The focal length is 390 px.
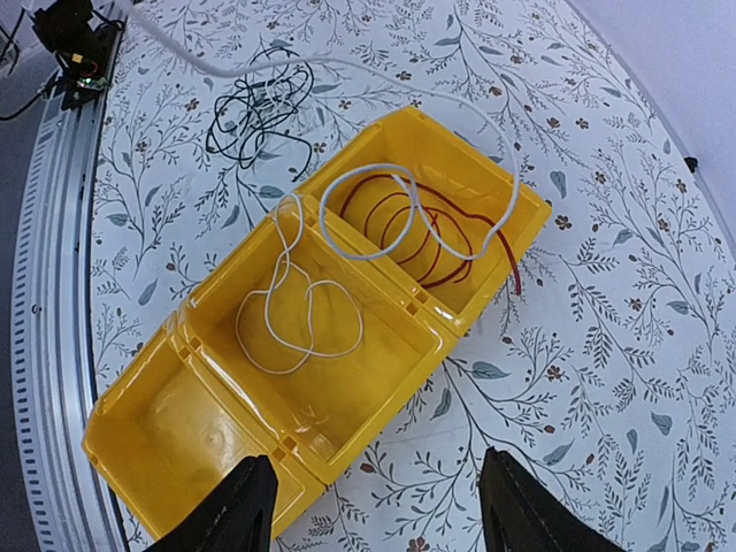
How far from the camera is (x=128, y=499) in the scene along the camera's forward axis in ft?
0.657

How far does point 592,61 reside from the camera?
421 mm

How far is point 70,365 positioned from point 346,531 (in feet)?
0.999

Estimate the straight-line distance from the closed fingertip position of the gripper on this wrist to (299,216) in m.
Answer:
0.198

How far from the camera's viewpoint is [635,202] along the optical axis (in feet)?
1.144

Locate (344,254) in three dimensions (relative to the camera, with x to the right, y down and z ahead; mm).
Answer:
(-16, -12, 250)

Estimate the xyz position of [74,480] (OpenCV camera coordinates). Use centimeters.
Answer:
(-28.6, 20.0, 26.8)

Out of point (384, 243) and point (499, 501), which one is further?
point (384, 243)

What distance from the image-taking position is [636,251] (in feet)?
1.087

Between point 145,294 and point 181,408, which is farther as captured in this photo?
point 145,294

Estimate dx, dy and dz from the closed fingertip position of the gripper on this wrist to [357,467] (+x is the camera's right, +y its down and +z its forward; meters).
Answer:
(-0.011, 0.098, 0.186)

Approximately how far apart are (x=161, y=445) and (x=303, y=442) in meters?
0.158

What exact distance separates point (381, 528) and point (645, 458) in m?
0.244

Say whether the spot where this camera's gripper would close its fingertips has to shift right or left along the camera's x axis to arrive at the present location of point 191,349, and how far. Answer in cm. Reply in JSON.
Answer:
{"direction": "left", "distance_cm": 11.6}

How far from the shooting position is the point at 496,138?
0.374 meters

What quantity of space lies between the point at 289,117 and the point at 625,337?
0.399 meters

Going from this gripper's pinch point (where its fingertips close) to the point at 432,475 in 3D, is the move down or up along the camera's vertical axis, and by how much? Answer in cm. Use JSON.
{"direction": "down", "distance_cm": 10.5}

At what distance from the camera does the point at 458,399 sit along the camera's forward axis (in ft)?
0.967

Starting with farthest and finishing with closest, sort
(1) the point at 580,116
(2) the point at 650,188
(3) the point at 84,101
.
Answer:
(3) the point at 84,101 > (1) the point at 580,116 > (2) the point at 650,188

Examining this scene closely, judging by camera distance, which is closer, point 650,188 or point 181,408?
point 181,408

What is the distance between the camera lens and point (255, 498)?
8.4 centimetres

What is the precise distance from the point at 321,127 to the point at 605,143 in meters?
0.318

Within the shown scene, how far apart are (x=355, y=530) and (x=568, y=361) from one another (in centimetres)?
22.4

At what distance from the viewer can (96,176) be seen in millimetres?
376

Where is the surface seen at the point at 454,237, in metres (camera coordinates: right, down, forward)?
(0.074, -0.031, 0.334)

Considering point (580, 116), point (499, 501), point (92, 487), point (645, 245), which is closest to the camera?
point (499, 501)

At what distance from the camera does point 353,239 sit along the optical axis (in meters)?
0.255
